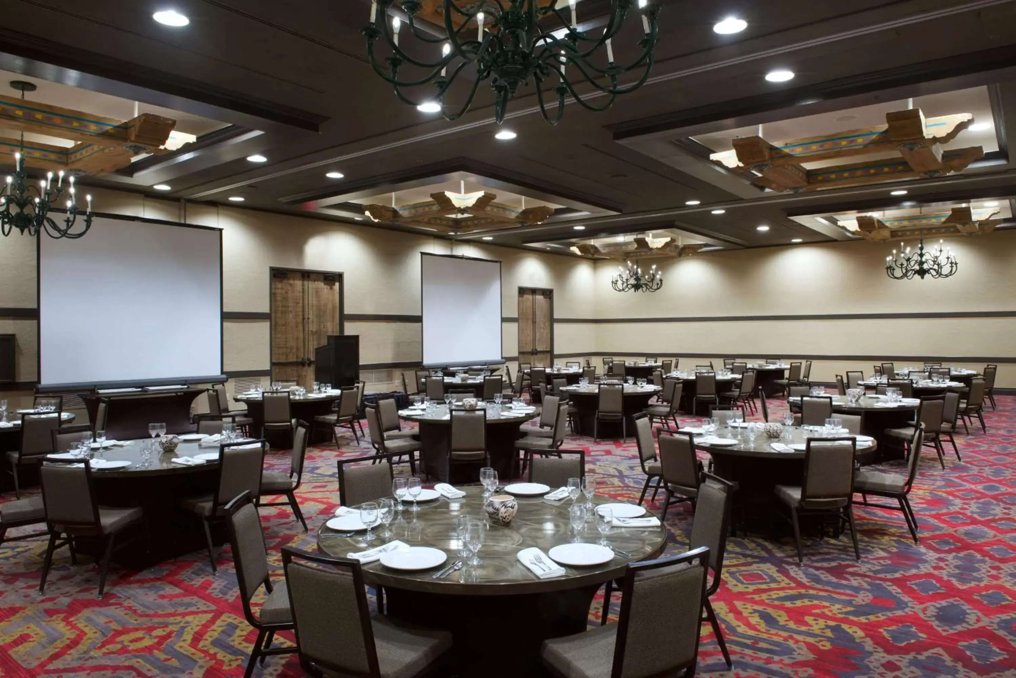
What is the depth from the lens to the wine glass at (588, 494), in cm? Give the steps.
Opposite edges: (590, 475), (586, 508)
Real span parallel to the image plane ≈ 16.3 cm
Apparent span = √((590 - 586)² + (508 - 475)²) = 33 px
Focal length ≈ 660 px
Distance = focal length × real span / apparent span = 660 × 16.3 / 33 = 326.0 cm
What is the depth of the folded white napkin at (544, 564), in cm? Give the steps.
Opposite edges: (521, 549), (556, 577)
Real span parallel to the image plane ≈ 17.3 cm
Apparent span = √((556 - 521)² + (577 - 549)²) = 45 px
Distance = focal length × real span / apparent span = 660 × 17.3 / 45 = 253.7 cm
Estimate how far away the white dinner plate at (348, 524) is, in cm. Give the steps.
Opposite edges: (325, 525), (363, 522)
Real span parallel to the image plane ≈ 17.7 cm
Apparent span = √((363 - 325)² + (525 - 522)²) = 38 px
Distance = focal length × real span / apparent span = 660 × 17.7 / 38 = 307.4 cm
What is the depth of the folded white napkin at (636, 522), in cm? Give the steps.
Opposite edges: (611, 523), (660, 521)
Real span parallel to the image plane ≈ 23.0 cm
Apparent span = √((660 - 611)² + (523 - 521)²) = 49 px
Distance = focal length × real span / apparent span = 660 × 23.0 / 49 = 309.8 cm
